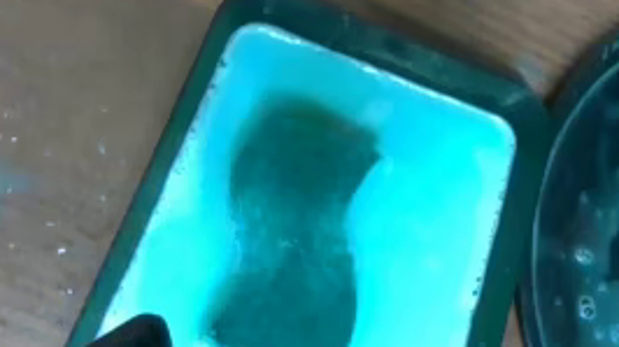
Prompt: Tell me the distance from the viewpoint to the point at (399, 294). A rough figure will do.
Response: Around 40 cm.

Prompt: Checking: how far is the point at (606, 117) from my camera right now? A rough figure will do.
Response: Around 44 cm.

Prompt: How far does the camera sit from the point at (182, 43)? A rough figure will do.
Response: Around 42 cm.

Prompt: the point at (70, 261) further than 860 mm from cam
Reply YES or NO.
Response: NO.

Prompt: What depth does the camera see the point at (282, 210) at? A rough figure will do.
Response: Around 40 cm.

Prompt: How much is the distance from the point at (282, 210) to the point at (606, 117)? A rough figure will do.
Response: Around 20 cm.

